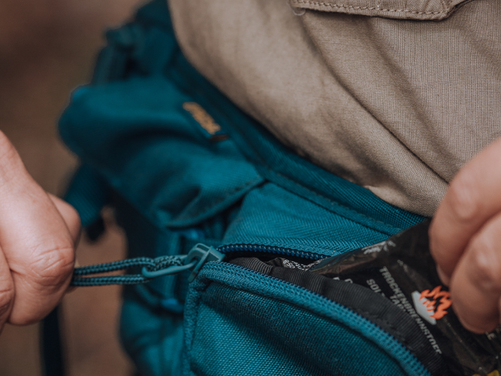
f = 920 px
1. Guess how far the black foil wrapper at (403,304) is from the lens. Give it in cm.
37.1 cm
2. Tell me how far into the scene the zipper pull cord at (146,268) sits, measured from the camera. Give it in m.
0.422 m
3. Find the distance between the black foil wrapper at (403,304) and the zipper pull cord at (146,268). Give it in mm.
125 mm
